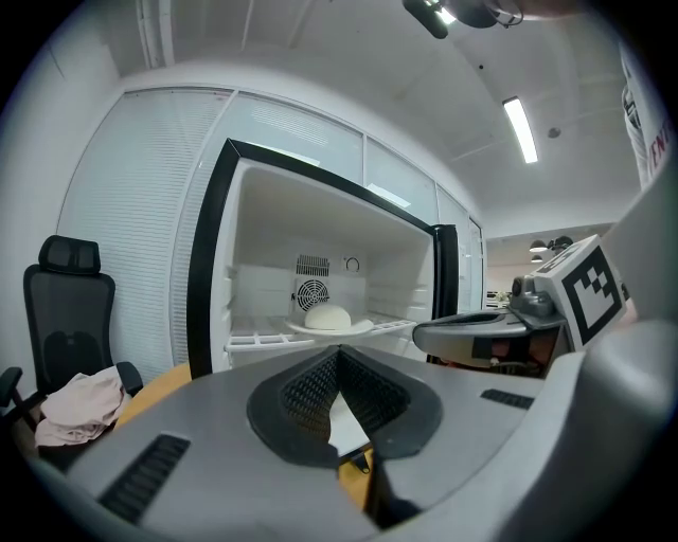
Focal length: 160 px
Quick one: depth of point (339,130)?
roughly 104.6 cm
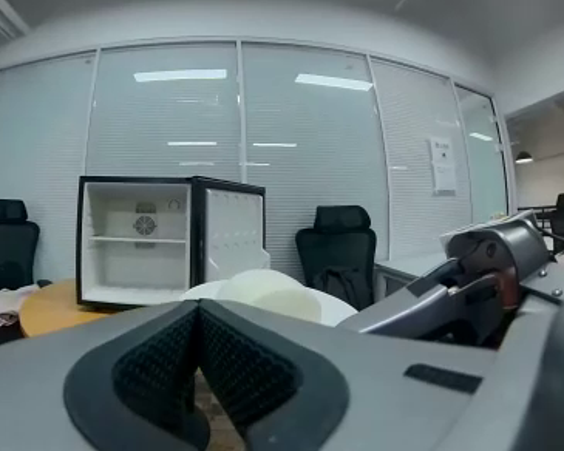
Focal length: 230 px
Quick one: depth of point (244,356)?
roughly 8.2 cm
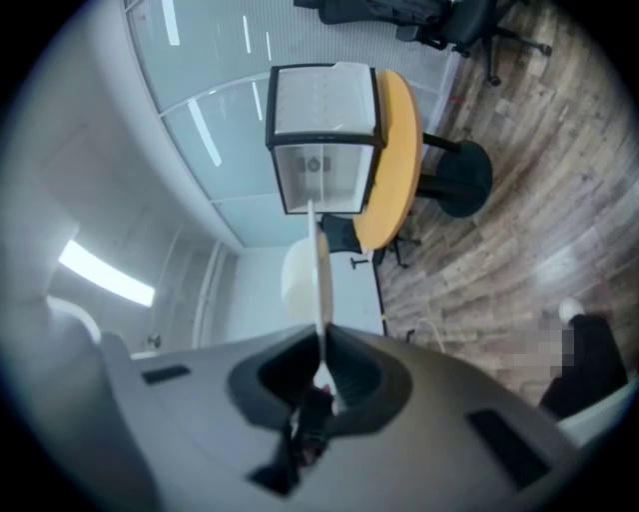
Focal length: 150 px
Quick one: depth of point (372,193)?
roughly 70.9 cm
